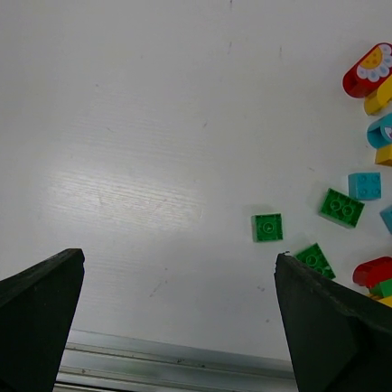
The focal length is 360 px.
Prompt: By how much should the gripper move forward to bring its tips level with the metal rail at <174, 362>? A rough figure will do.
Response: 6 cm.

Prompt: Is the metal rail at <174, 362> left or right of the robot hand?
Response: I'm going with left.

